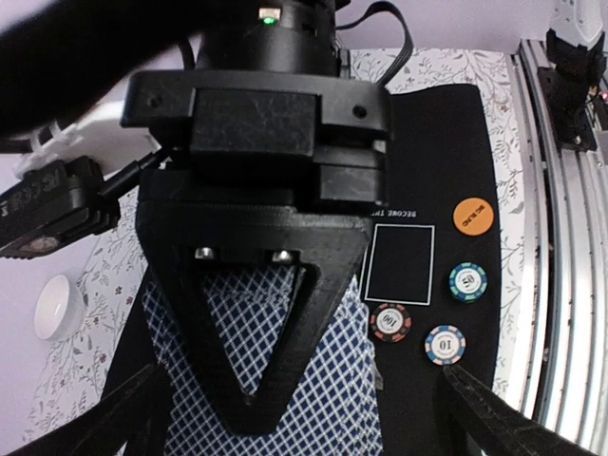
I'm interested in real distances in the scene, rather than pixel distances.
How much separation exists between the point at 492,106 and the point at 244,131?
0.502 m

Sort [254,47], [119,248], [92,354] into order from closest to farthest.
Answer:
[254,47]
[92,354]
[119,248]

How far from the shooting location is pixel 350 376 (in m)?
0.098

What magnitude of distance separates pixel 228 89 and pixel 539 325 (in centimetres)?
36.0

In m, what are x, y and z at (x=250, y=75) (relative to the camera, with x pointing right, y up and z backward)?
(-0.011, 0.032, -0.064)

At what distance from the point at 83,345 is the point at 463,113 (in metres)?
0.719

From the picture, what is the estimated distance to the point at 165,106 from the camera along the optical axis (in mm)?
62

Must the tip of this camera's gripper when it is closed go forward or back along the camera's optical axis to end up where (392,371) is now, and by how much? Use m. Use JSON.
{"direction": "forward", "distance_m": 0.199}

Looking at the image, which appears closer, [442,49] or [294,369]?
[294,369]

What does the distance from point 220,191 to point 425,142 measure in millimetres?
408

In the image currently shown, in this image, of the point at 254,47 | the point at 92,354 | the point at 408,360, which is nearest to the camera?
the point at 254,47

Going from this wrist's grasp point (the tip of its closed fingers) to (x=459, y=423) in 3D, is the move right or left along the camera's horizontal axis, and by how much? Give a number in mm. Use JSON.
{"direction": "right", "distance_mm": 47}

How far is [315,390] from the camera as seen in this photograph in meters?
0.098

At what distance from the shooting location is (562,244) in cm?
29.0

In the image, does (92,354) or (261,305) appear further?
(92,354)

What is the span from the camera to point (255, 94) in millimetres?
64

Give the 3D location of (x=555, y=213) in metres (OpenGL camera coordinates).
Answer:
(0.314, 0.013, -0.316)

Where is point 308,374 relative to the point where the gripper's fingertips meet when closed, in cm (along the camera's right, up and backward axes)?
(0.2, 0.2, -0.5)

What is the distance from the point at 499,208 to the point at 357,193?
0.349m

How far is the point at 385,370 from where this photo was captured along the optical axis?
29.6 cm

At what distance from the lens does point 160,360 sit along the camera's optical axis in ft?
0.314

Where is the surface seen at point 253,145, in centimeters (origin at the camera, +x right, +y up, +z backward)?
(-1.0, 1.6, -6.4)

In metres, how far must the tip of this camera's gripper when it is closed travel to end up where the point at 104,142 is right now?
0.106

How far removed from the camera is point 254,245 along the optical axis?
0.272ft

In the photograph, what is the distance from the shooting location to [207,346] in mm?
89

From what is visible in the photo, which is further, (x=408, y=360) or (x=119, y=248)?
(x=119, y=248)
